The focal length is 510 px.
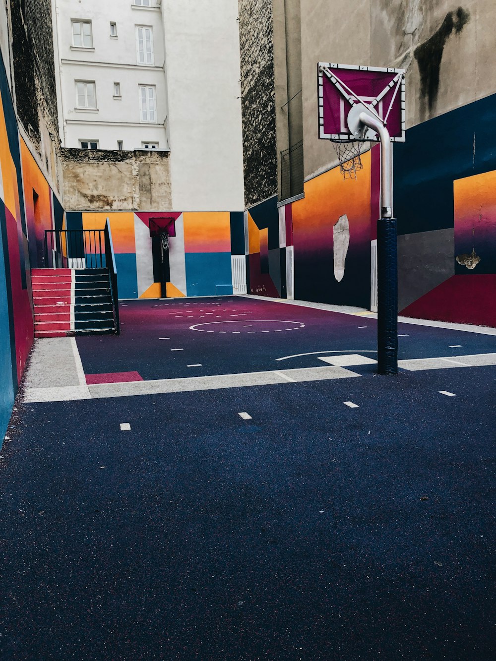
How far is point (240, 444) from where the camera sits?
372 centimetres

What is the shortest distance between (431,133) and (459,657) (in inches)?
403

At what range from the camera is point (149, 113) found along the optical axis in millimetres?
24156

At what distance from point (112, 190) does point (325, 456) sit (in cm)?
1981

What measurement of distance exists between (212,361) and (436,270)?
5.75m

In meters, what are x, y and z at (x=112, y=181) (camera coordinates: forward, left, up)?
(21.05, 5.59, 6.16)

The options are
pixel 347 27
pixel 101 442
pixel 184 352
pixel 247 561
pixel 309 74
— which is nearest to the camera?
pixel 247 561

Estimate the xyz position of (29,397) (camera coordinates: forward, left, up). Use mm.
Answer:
(5102, 2184, -674)

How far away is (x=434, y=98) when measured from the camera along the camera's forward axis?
9953 millimetres

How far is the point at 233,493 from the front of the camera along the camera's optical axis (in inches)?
115

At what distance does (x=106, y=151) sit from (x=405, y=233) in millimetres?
14199

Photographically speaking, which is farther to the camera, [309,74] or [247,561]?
[309,74]

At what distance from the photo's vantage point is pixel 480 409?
4.32m

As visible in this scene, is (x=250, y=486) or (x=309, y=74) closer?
(x=250, y=486)

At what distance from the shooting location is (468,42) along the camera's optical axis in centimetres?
896

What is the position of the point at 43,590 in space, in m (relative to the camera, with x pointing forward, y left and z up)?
(2.06, 0.83, -1.05)

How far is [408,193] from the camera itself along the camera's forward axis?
1102cm

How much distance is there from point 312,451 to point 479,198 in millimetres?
7379

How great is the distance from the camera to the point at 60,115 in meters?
22.5

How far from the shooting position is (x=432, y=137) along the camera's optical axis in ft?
33.2

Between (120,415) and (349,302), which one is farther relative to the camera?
(349,302)

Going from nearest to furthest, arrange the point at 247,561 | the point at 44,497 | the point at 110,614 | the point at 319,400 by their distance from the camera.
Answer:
the point at 110,614 < the point at 247,561 < the point at 44,497 < the point at 319,400

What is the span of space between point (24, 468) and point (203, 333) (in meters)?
6.37
